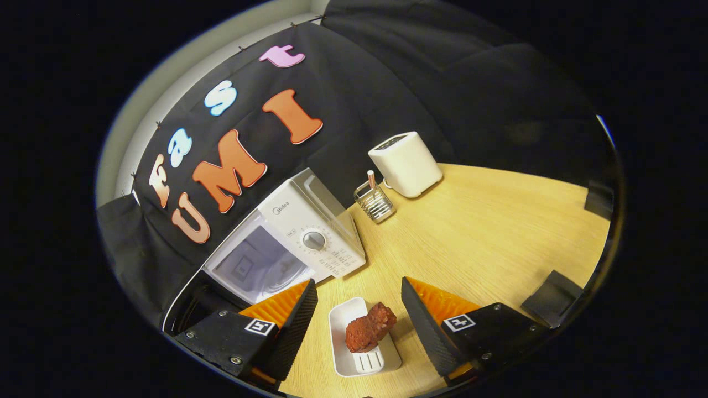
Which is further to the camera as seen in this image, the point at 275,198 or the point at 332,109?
the point at 332,109

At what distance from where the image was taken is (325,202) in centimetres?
39.3

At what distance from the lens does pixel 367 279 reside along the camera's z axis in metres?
0.305

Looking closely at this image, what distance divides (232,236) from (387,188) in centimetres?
52.1

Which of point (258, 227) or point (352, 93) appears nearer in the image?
point (258, 227)

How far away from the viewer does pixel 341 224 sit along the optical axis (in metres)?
0.364

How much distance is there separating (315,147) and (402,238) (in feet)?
1.811

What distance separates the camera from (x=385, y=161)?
39.9 cm

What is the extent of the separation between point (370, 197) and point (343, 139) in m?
0.371

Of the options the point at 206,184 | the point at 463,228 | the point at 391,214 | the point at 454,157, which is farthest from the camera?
the point at 454,157

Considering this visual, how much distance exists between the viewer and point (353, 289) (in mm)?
298

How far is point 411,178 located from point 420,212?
9.4cm

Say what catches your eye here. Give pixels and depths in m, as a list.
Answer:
- open microwave (293,237): 0.294 m
- brown food (370,334): 0.128 m

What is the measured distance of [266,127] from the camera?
24.48 inches

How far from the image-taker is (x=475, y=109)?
1.576 ft

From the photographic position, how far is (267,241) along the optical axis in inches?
22.49

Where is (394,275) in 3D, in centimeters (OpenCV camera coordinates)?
(6.5, 13.8, 27.1)

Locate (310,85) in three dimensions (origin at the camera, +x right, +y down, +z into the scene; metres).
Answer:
(-0.203, -0.591, 0.596)
